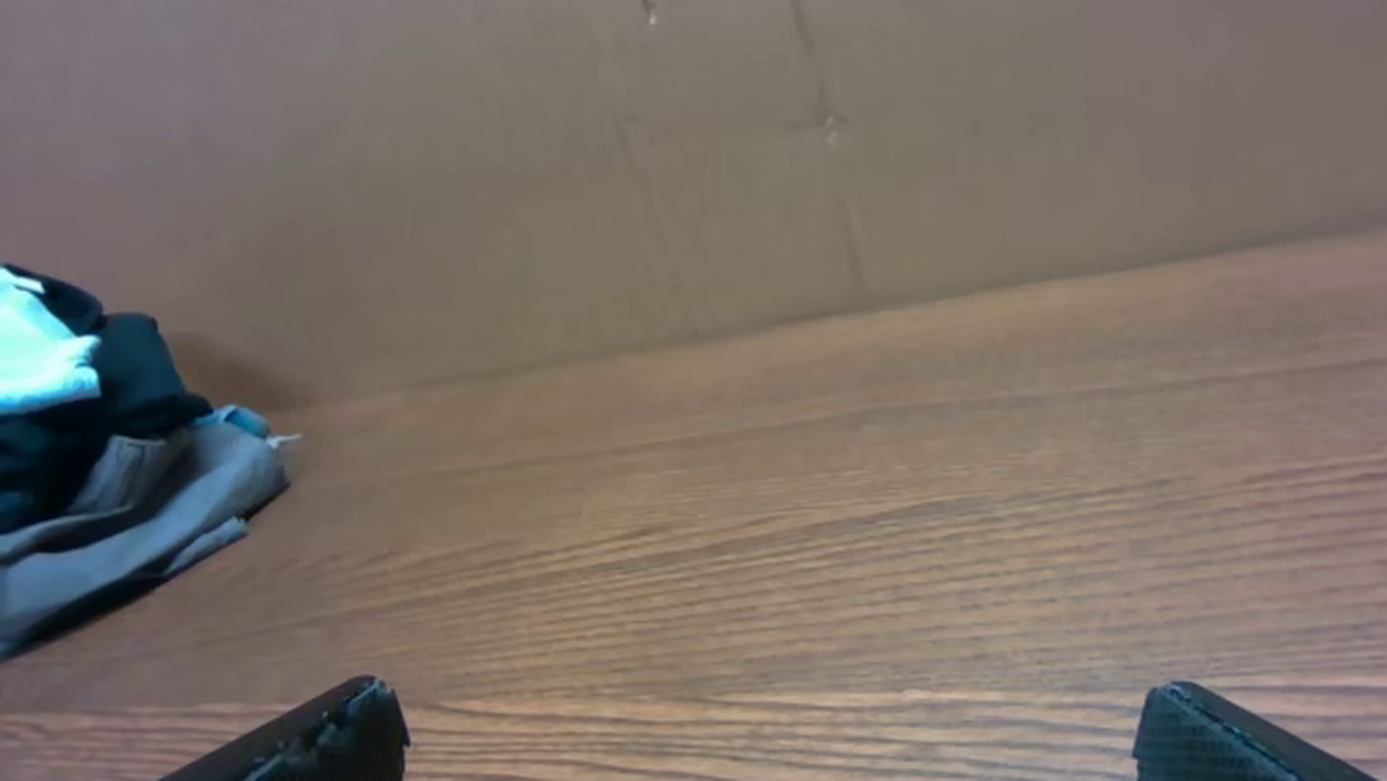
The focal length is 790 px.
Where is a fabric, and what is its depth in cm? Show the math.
Location: (170, 496)
Opposite edges: (91, 470), (156, 584)
Size in the image = √((156 − 91)² + (584 − 470)²) = 131 px
Actual size ≈ 8.8 cm
Depth = focal length × actual size / size in the image = 790 × 8.8 / 131 = 53.1 cm
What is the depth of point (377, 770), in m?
0.089
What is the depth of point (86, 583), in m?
0.511
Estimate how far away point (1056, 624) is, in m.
0.315
